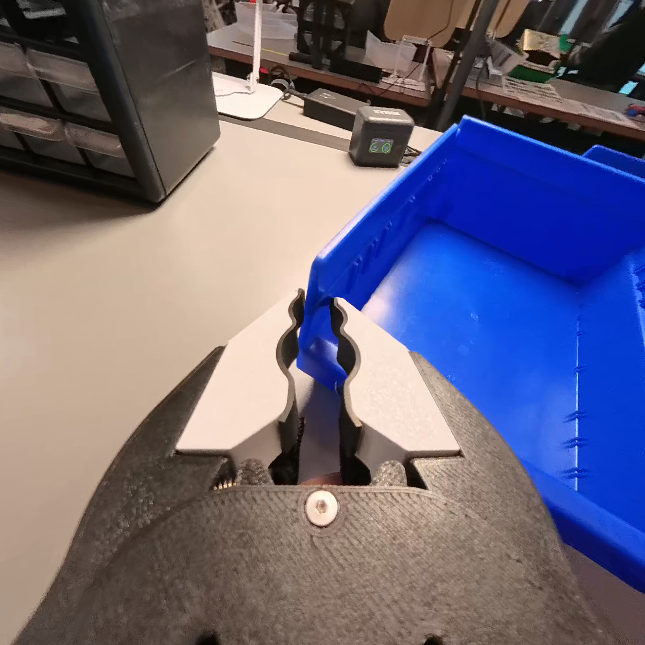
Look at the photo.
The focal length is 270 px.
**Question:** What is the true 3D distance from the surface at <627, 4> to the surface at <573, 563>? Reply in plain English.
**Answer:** About 4426 mm.

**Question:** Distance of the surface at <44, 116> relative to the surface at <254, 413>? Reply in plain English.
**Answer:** Around 338 mm, point to point.

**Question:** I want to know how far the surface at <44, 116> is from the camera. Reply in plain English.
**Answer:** Depth: 232 mm.

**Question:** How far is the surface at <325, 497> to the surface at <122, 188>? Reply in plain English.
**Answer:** My estimate is 328 mm.

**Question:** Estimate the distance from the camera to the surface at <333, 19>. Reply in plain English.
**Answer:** That's 1355 mm.

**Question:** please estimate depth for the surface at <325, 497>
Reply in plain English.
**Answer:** The depth is 53 mm.

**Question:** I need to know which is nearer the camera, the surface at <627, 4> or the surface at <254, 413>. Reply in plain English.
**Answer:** It looks like the surface at <254, 413> is nearer.

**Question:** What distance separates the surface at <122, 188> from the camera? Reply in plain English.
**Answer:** The camera is 262 mm from the surface at <122, 188>.

